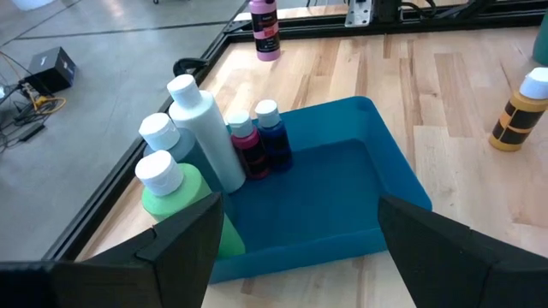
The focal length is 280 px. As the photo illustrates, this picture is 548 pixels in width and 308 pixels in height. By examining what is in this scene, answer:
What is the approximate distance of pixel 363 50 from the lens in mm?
552

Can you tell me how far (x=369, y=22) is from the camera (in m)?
0.581

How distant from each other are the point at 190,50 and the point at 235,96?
255.0cm

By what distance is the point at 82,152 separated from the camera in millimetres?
1998

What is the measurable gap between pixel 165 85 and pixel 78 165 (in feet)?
3.098

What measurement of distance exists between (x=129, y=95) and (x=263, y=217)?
2.504 metres

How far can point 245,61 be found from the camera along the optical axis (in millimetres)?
613

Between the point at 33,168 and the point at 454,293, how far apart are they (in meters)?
2.623

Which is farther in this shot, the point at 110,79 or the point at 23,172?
the point at 110,79

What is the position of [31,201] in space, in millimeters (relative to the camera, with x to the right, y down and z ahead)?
(-1576, 290, 1762)

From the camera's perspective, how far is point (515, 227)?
0.916ft

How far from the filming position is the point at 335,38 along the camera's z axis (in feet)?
1.992

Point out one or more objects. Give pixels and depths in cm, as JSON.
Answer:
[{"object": "green bottle", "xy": [172, 201], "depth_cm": 20.5}]

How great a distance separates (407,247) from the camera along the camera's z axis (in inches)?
3.44

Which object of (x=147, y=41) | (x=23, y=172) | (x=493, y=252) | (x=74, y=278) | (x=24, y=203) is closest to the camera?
(x=74, y=278)

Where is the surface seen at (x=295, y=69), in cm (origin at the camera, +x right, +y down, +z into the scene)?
(3.9, -17.3, 55.3)

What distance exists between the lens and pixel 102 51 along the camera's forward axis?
10.370 feet

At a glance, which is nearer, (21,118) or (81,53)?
(21,118)
